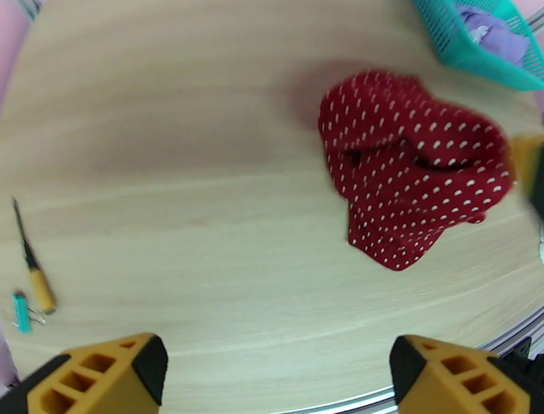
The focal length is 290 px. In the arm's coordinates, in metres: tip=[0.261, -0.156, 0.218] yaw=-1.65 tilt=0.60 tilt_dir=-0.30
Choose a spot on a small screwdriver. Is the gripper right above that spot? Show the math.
Small screwdriver: pixel (42, 291)
Where the gripper would land: (246, 281)
Gap right in the image: about -0.250 m
Gap up in the image: about -0.029 m
Image right, in the arm's axes = (cos(yaw), sin(yaw)) = (cos(-1.65), sin(-1.65)) = (-0.079, -0.997)
Image up, in the arm's axes = (-sin(yaw), cos(yaw)) = (0.997, -0.079)
Move = gap right * image right + gap up * image up = -0.250 * (-0.079, -0.997) + (-0.029) * (0.997, -0.079) = (-0.009, 0.252) m
Target = tip + move = (0.261, -0.156) + (-0.009, 0.252) = (0.252, 0.096) m
Distance to move = sqrt((-0.009)^2 + 0.252^2) = 0.252 m
Lined up (within 0.02 m)? 0.252 >= 0.02, so no
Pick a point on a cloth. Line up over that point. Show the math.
Cloth: pixel (418, 164)
Where the gripper would land: (246, 281)
Gap right in the image: about 0.117 m
Gap up in the image: about 0.096 m
Image right, in the arm's axes = (cos(yaw), sin(yaw)) = (cos(-1.65), sin(-1.65)) = (-0.079, -0.997)
Image up, in the arm's axes = (-sin(yaw), cos(yaw)) = (0.997, -0.079)
Move = gap right * image right + gap up * image up = 0.117 * (-0.079, -0.997) + 0.096 * (0.997, -0.079) = (0.086, -0.124) m
Target = tip + move = (0.261, -0.156) + (0.086, -0.124) = (0.347, -0.280) m
Distance to move = sqrt(0.086^2 + (-0.124)^2) = 0.151 m
Already lined up (within 0.02 m)? 0.151 >= 0.02, so no
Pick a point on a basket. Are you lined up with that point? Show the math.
Basket: pixel (455, 49)
Where the gripper would land: (246, 281)
Gap right in the image: about 0.279 m
Gap up in the image: about 0.305 m
Image right, in the arm's axes = (cos(yaw), sin(yaw)) = (cos(-1.65), sin(-1.65)) = (-0.079, -0.997)
Image up, in the arm's axes = (-sin(yaw), cos(yaw)) = (0.997, -0.079)
Move = gap right * image right + gap up * image up = 0.279 * (-0.079, -0.997) + 0.305 * (0.997, -0.079) = (0.282, -0.302) m
Target = tip + move = (0.261, -0.156) + (0.282, -0.302) = (0.543, -0.458) m
Distance to move = sqrt(0.282^2 + (-0.302)^2) = 0.413 m
Lined up (within 0.02 m)? 0.413 >= 0.02, so no
